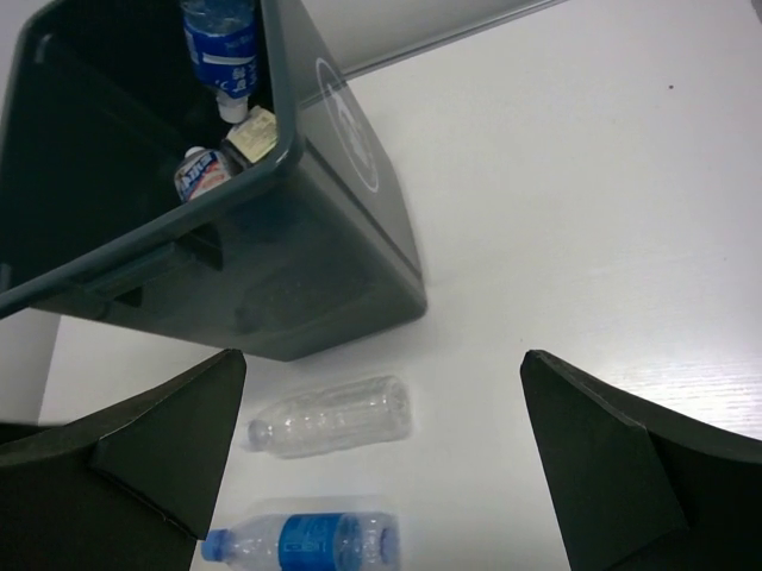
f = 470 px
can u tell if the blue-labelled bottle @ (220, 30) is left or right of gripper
Left, that's it.

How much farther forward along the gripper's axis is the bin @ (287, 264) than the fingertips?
16.3cm from the fingertips.

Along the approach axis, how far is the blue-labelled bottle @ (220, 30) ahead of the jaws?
Roughly 37.4cm.

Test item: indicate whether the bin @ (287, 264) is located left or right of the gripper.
I'm going with left.

